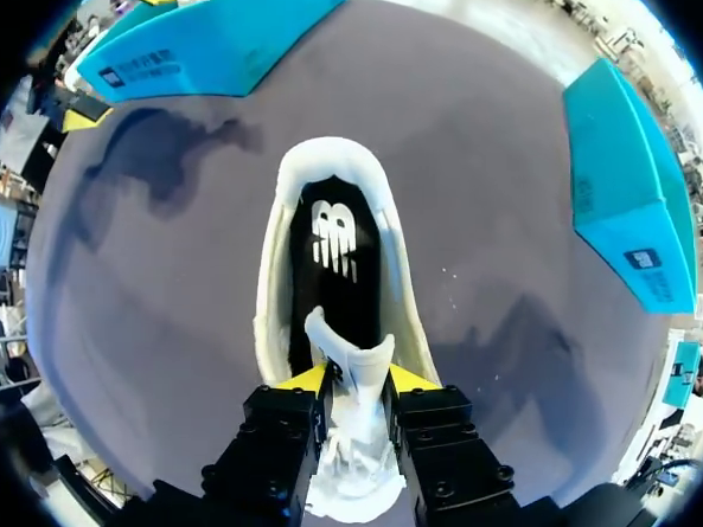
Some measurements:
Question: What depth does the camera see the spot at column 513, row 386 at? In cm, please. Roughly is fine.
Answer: 19 centimetres.

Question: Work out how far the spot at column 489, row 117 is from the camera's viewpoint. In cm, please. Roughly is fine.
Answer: 22 centimetres.

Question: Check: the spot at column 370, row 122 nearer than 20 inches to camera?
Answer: Yes.

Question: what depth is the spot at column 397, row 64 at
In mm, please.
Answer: 226 millimetres.

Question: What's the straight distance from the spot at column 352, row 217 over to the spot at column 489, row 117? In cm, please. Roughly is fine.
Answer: 22 centimetres.

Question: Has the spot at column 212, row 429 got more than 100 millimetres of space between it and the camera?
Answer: Yes.

